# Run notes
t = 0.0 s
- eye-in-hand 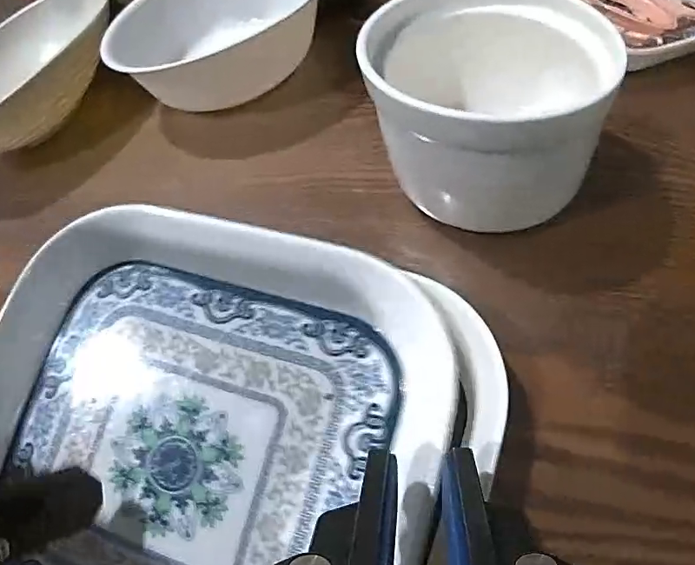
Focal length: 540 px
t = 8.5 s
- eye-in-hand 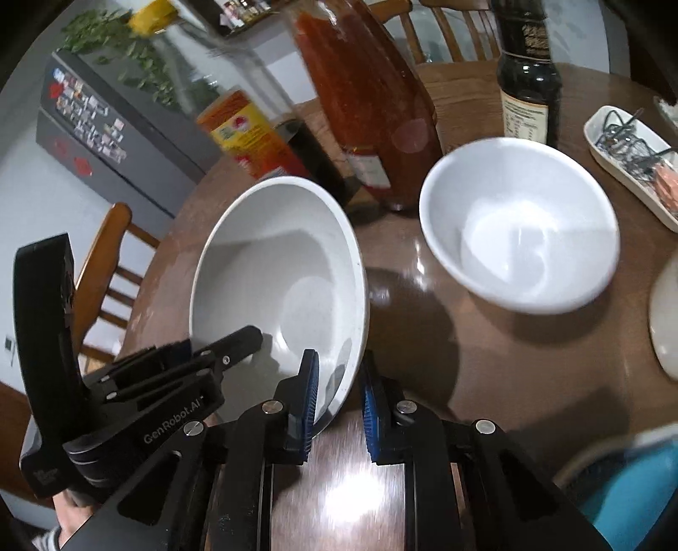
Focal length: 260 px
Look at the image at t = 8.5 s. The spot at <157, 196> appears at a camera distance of 1.060 m.
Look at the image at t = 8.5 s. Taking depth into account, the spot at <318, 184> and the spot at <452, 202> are 0.105 m apart.
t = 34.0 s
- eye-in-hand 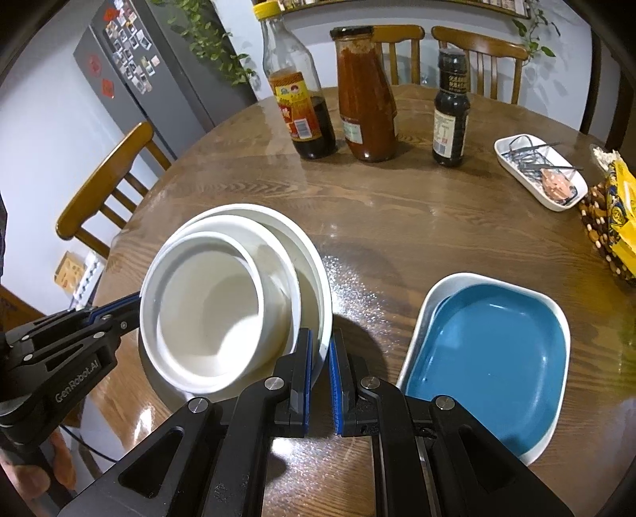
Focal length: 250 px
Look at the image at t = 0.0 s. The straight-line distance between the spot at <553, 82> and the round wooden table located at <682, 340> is 0.098 m.
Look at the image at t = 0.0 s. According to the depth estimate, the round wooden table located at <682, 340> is 0.147 m from the camera.
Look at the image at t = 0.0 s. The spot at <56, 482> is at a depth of 0.115 m.
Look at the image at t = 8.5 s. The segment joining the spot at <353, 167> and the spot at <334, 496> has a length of 0.214 m.
